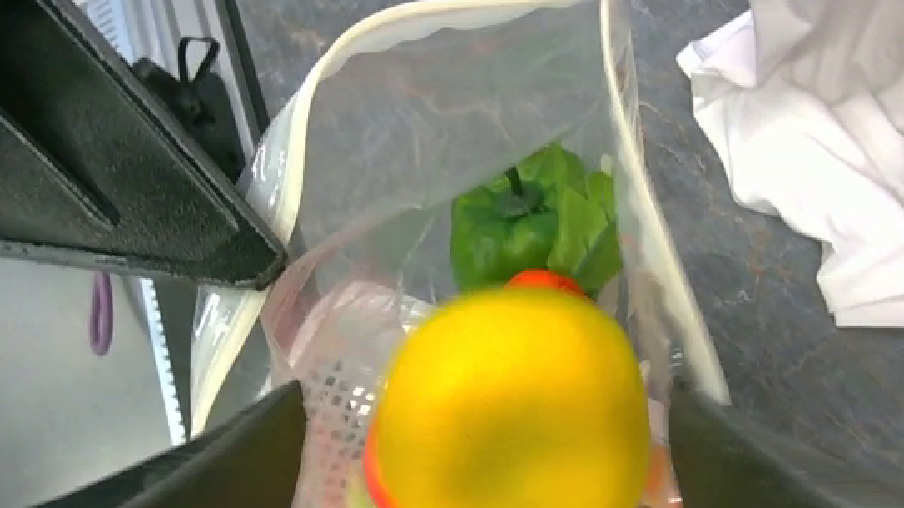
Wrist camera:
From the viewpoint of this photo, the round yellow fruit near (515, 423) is 15 cm away.
